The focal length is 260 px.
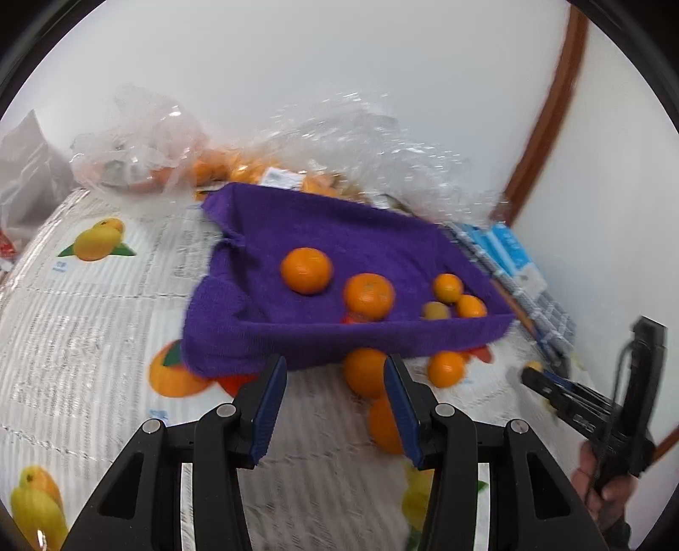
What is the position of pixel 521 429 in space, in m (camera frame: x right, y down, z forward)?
(0.061, 0.044, 0.060)

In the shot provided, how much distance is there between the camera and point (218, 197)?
0.23 meters

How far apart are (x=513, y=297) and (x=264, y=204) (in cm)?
36.5

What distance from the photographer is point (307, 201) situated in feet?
0.99

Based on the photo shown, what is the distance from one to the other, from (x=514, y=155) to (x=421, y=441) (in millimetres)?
808

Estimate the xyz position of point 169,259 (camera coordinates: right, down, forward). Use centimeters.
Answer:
(-14.4, -3.0, 19.2)

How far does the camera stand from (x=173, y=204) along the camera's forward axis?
9.85 inches

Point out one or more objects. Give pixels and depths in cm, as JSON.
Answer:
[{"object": "purple towel", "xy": [340, 237], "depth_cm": 31.6}]

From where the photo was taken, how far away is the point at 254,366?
14.6cm

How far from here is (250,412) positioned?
0.07 m

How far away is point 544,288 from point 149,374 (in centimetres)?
56.7

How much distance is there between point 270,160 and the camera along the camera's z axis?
0.35m

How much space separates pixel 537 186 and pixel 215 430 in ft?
2.84

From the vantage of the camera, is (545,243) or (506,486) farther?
(545,243)

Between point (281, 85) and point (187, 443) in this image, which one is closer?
point (187, 443)

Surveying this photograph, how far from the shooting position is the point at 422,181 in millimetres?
483

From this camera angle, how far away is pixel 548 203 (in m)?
0.52

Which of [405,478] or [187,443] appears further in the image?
[405,478]
